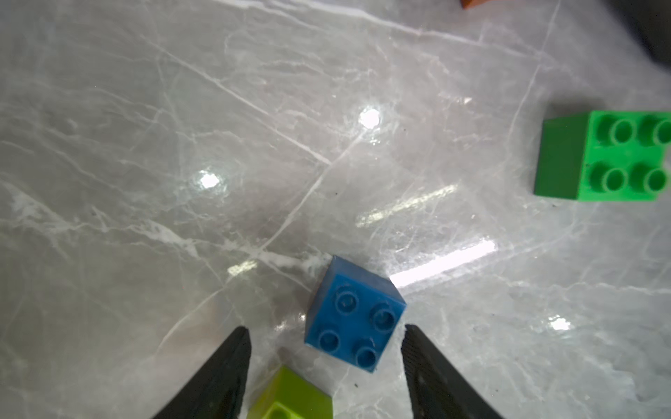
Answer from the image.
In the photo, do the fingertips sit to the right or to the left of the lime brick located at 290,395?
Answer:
right
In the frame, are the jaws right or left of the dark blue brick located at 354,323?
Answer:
left
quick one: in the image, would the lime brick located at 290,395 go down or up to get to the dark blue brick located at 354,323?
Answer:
up
